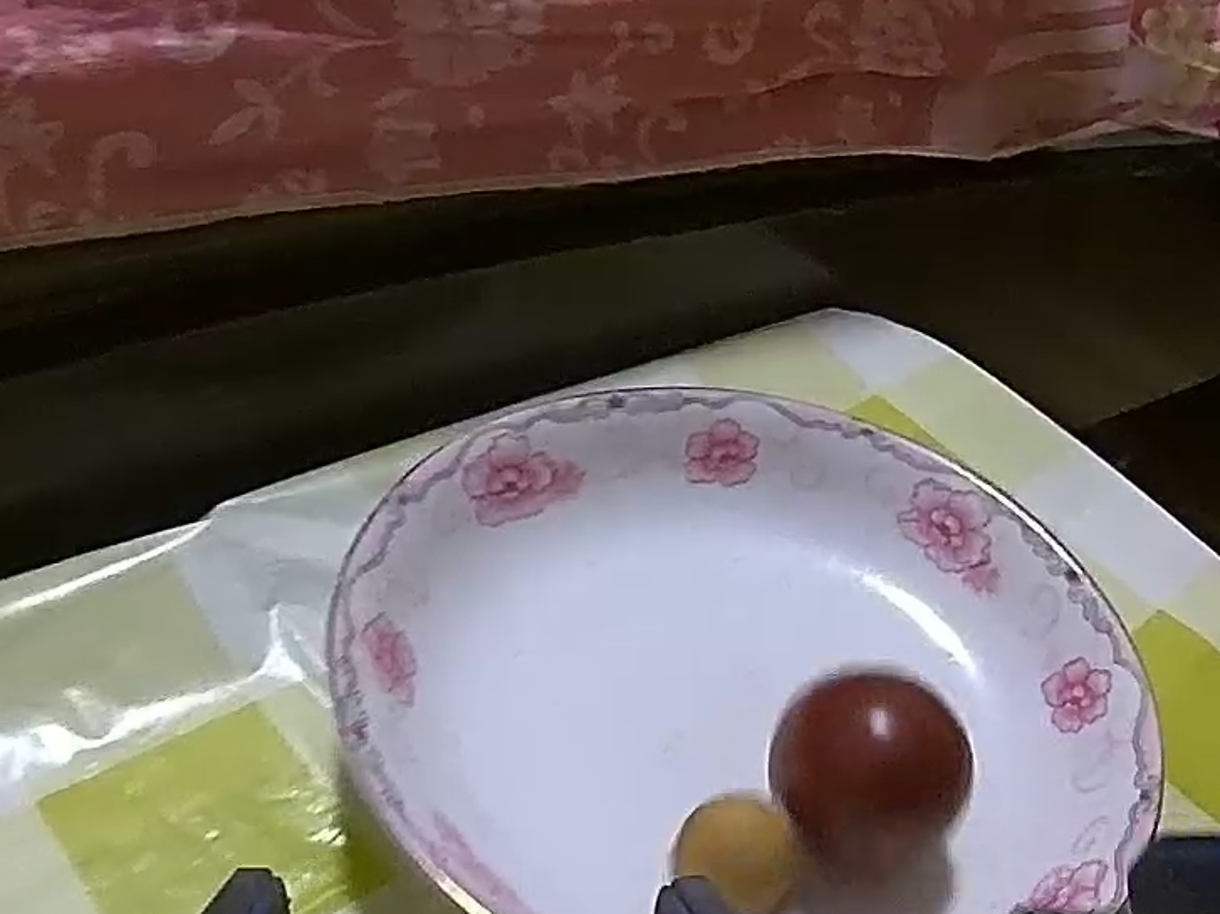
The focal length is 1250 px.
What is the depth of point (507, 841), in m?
0.245
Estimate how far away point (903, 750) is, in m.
0.230
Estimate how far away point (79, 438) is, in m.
0.294
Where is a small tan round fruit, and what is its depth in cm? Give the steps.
Location: (737, 842)
Opposite edges: (689, 817), (796, 883)
Size in pixels = √((796 − 689)² + (883 − 817)²) = 126 px
True size ≈ 2.5 cm
Depth = focal length × true size ÷ size in pixels = 1250 × 2.5 ÷ 126 = 24.8 cm
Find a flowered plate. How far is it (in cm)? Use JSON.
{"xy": [579, 616], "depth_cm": 29.6}
